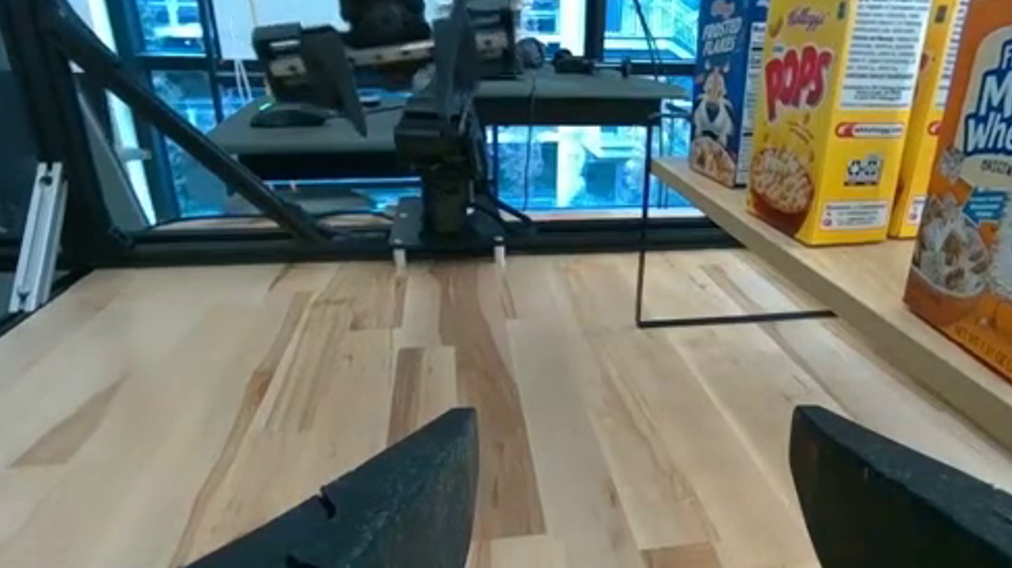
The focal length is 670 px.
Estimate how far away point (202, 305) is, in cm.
60.6
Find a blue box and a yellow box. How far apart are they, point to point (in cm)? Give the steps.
Blue box: at (735, 5), depth ≈ 42.8 cm
Yellow box: at (849, 7), depth ≈ 28.2 cm
Offset in the image plane ≈ 7.0 cm
Depth offset = 42.8 − 28.2 = 14.6 cm
Distance = √(offset in the image plane² + depth offset²) = √(7.0² + 14.6²) = 16.2 cm
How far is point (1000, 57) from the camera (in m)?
0.206
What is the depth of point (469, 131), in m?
0.691
